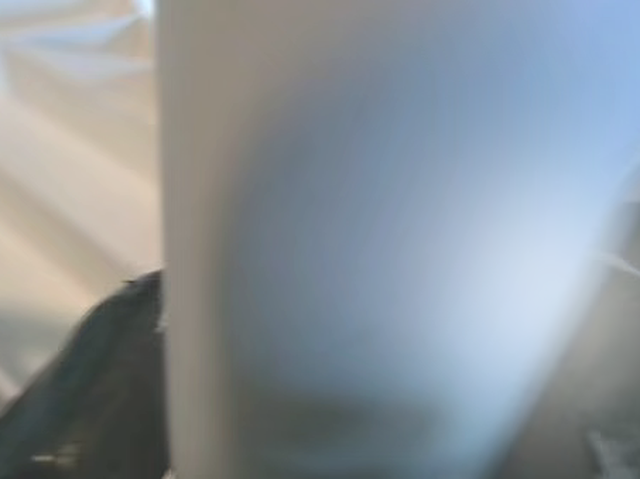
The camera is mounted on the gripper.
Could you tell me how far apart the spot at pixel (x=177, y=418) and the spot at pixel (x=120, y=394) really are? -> I get 0.8 cm.
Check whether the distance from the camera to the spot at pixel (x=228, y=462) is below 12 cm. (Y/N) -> Y
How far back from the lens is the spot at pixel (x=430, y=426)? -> I'd say 5.7 cm.
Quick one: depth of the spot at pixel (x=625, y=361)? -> The spot at pixel (x=625, y=361) sits about 6.6 cm away.
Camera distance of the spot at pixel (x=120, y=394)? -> 6.2 cm from the camera.
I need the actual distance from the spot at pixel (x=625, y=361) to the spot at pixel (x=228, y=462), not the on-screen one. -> I get 4.7 cm.
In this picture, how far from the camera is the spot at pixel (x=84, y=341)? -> That's 6.6 cm.
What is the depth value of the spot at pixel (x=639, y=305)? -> Close to 6.7 cm.
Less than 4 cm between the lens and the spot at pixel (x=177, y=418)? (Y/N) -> N
